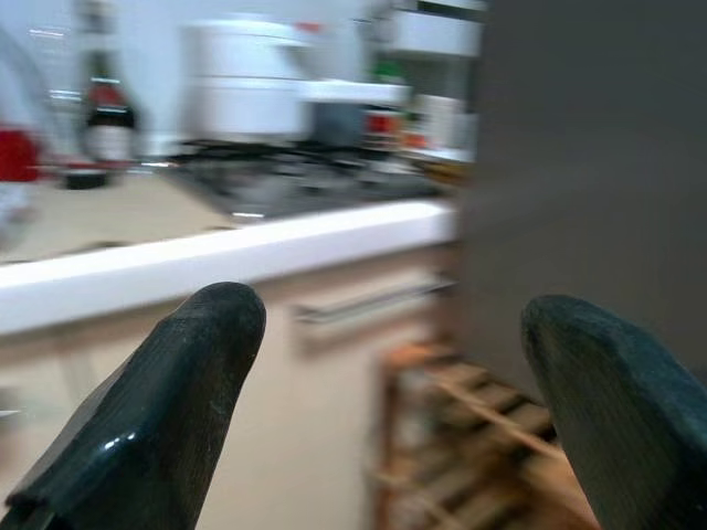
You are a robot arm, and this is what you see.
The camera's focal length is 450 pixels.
1. how far away is the spot at pixel column 355, row 445 from the camera in this shot
Answer in metres. Reply in plain English.
It's about 0.575 meters away.
2. Looking at this photo, what's the depth of the spot at pixel column 418, row 437 in metres? Reply in plain English.
Looks like 0.532 meters.
3. Identify the one closer to the camera: the spot at pixel column 304, row 148 or the spot at pixel column 31, row 320. Reply in plain English.
The closer one is the spot at pixel column 31, row 320.
4. Which is closer: the spot at pixel column 574, row 445, the spot at pixel column 460, row 377? Reply in plain English.
That's the spot at pixel column 574, row 445.
